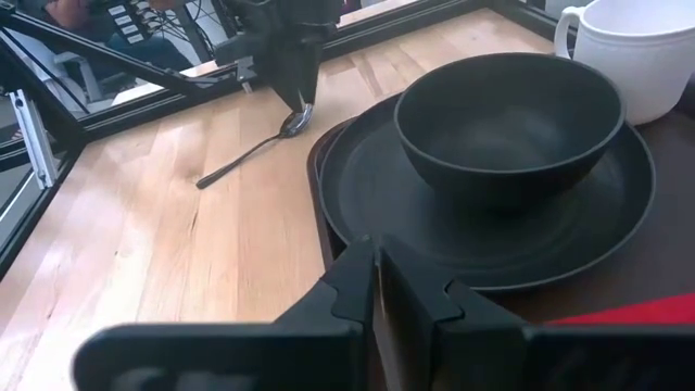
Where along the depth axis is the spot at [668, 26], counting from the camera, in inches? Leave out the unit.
10.5
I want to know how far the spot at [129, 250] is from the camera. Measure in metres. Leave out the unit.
0.367
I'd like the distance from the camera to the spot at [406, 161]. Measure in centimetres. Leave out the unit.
33.8
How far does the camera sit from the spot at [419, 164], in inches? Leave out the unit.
9.6
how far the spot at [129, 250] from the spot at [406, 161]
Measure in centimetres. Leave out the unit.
30.1
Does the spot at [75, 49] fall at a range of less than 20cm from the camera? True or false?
false
